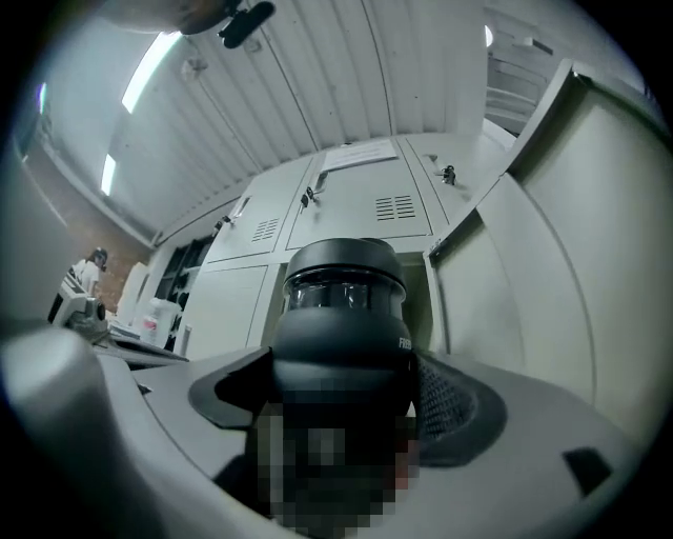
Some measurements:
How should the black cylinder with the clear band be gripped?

Gently around its sides, keeping it upright

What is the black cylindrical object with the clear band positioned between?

The two gripper jaws

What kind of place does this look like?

It looks like an indoor room with pale metal lockers and bright strip lights on the ceiling.

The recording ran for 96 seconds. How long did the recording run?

The recording ran for 96 seconds.

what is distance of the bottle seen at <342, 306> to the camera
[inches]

approx. 3.4 inches

